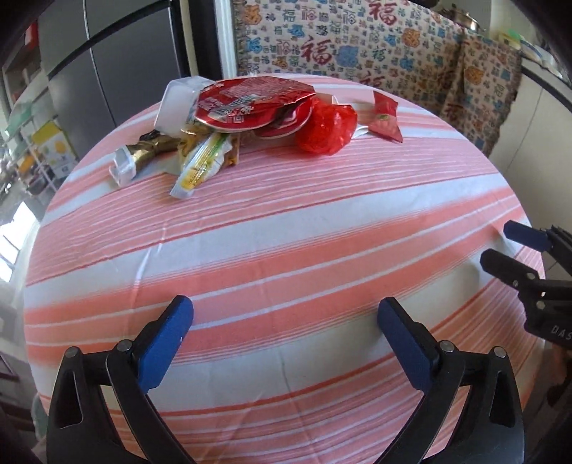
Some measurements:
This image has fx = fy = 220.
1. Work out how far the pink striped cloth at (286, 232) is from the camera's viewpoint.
5.0 inches
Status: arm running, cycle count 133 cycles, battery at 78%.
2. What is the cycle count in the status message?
133 cycles
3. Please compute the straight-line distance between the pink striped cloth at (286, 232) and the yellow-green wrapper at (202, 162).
2.8 inches
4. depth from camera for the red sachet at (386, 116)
7.5 inches
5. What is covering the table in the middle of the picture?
It is a striped cloth in pink and white.
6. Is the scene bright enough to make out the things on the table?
Yes, it is well lit
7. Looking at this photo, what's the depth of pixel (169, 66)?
20.6 inches
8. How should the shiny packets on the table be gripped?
Gently, without crushing them
